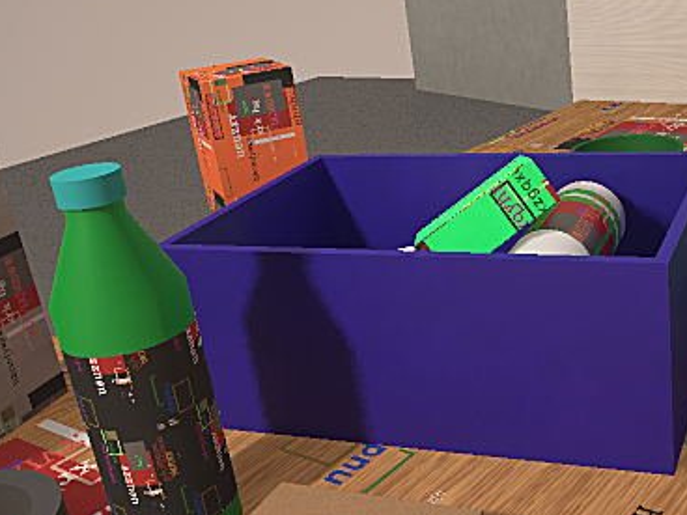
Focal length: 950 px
Prompt: Where along the depth axis is the bottle seen at (139, 374), counting from the camera? Roughly is fine.
Response: Roughly 45 centimetres

Prompt: What's the camera's distance to the point at (238, 347)? Roughly is fine.
Response: Roughly 57 centimetres

Prompt: What's the depth of the point at (523, 144) in this frame? Roughly is fine.
Response: Roughly 116 centimetres

Prompt: Tell me which of the point at (269, 407) and the point at (172, 431) sits nearer to the lens.
Response: The point at (172, 431)

Prompt: From where this photo was taken, how far away is the point at (544, 295)? Roughly is fine.
Response: Roughly 47 centimetres

Prompt: distance from the point at (228, 428) to the bottle seen at (139, 374)? Roughly is fine.
Response: Roughly 16 centimetres

